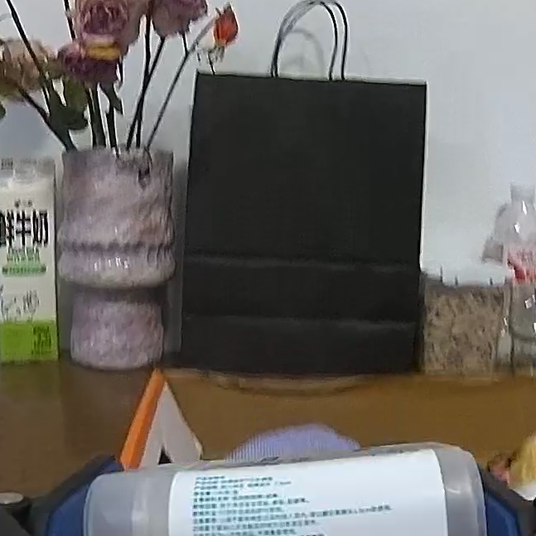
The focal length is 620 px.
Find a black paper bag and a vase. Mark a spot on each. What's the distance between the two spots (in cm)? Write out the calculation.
Black paper bag: pixel (306, 176), depth ~ 65.3 cm
Vase: pixel (117, 221), depth ~ 63.5 cm
Offset in the image plane ~ 20.6 cm
Depth offset = 65.3 - 63.5 = 1.8 cm
Distance = sqrt(offset in the image plane**2 + depth offset**2) = sqrt(20.6**2 + 1.8**2) = 20.7 cm
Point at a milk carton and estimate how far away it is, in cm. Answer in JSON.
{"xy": [25, 187], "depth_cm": 65.0}
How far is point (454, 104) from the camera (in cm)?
74.9
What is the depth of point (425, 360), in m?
0.707
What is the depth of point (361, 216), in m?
0.660
